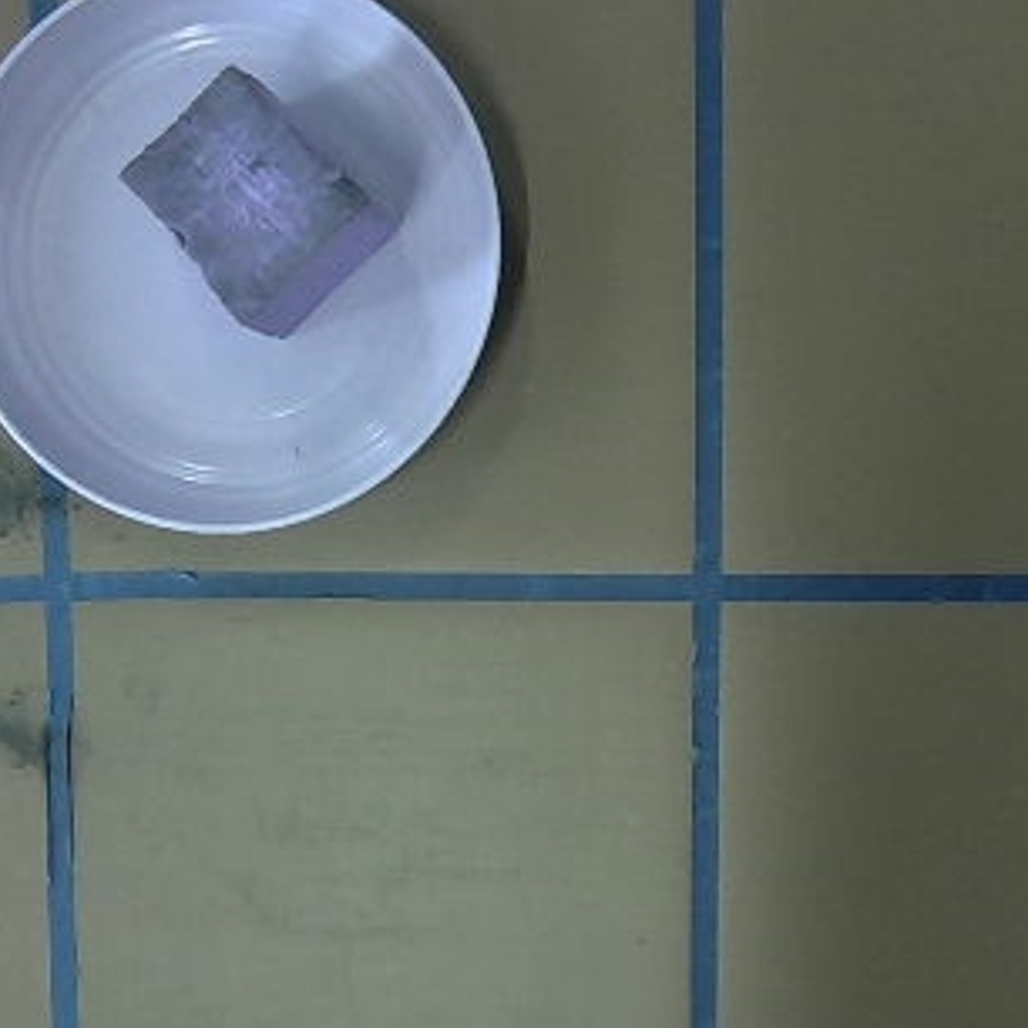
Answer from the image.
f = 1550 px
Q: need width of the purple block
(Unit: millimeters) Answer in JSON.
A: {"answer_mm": 72}
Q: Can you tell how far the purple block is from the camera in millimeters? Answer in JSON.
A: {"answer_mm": 498}
